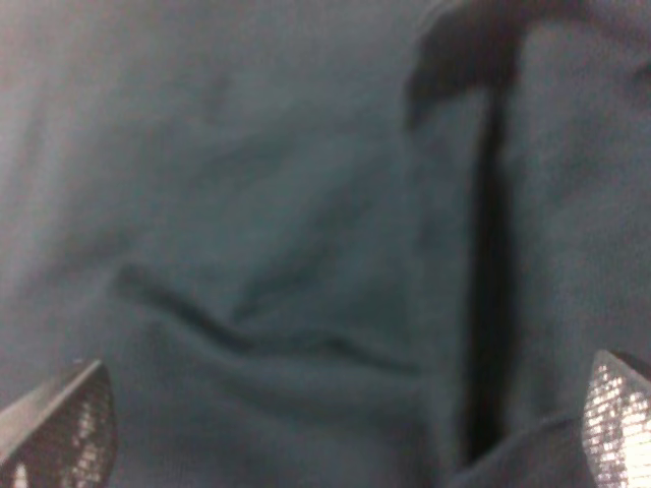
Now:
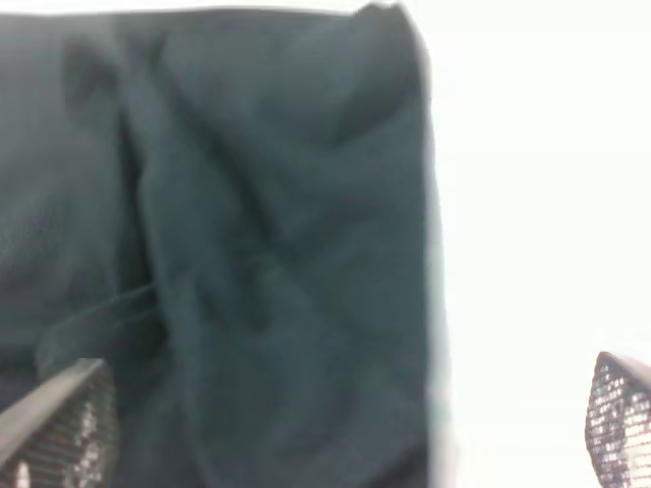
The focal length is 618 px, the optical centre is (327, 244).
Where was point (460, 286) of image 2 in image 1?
out of view
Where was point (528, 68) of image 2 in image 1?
out of view
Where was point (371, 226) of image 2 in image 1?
out of view
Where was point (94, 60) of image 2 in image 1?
out of view
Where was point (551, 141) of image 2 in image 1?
out of view
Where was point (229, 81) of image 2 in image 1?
out of view
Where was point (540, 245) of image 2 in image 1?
out of view
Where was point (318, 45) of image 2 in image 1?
out of view
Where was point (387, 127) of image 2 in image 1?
out of view
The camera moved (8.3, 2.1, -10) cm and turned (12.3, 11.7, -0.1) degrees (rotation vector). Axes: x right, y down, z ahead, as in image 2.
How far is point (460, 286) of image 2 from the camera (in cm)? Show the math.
Same point in image 1: out of view, so can't triangulate
Depth by eye ≈ 27.0 cm
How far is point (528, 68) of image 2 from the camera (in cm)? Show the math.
Same point in image 1: out of view, so can't triangulate
Depth by eye ≈ 28.7 cm
